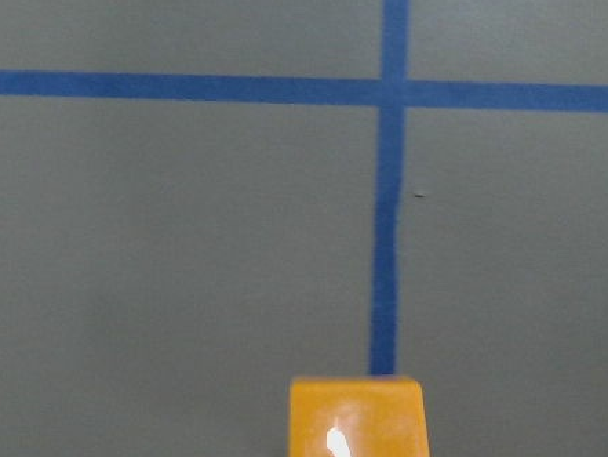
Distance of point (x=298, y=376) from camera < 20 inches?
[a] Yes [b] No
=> a
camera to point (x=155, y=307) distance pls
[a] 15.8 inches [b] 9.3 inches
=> b
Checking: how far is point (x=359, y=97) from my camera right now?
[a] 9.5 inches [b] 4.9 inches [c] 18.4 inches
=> a
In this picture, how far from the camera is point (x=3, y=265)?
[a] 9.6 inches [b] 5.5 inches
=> a
